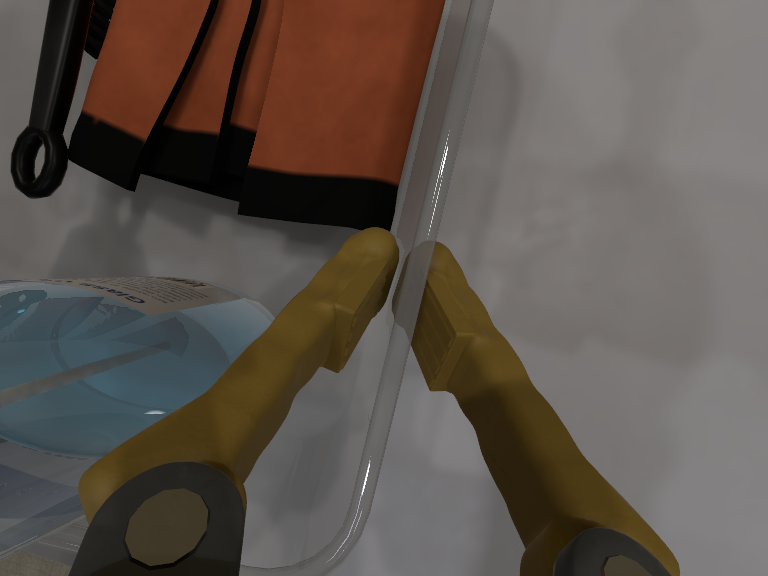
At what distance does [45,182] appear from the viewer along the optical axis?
16.1cm

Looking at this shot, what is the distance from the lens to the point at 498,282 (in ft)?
0.673

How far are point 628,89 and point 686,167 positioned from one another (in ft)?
0.158

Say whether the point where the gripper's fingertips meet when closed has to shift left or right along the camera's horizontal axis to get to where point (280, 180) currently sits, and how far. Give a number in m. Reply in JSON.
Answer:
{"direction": "left", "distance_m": 0.046}

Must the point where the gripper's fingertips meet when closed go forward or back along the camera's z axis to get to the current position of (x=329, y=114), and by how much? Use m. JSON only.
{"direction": "forward", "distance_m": 0.026}

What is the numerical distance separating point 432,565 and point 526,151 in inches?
8.55

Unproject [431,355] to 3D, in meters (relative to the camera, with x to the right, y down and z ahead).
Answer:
(0.013, 0.018, 0.109)

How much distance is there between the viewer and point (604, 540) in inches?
2.48

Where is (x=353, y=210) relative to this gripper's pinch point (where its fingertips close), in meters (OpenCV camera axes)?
(-0.016, -0.024, 0.022)

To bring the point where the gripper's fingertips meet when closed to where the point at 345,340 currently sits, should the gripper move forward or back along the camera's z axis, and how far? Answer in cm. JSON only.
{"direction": "back", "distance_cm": 3.6}

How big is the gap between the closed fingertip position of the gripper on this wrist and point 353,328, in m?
0.040

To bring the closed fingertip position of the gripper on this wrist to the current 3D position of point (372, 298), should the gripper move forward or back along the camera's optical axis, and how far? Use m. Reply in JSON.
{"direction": "back", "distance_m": 0.023}

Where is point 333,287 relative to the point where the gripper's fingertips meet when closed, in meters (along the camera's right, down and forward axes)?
(-0.017, 0.006, -0.033)

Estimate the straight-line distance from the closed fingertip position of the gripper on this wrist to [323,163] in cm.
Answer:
5.8

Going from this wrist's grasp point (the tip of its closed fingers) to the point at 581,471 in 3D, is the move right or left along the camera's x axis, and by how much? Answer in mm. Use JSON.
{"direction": "right", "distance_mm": 33}

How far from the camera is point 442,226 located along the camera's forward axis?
204 millimetres

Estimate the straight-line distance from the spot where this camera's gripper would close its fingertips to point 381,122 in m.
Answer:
0.061

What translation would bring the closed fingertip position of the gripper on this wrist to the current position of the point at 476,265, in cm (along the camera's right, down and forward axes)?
(4.3, -0.6, 6.9)

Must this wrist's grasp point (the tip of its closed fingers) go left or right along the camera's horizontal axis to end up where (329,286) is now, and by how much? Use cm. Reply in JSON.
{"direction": "left", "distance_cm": 1.8}

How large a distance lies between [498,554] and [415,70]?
23.3cm
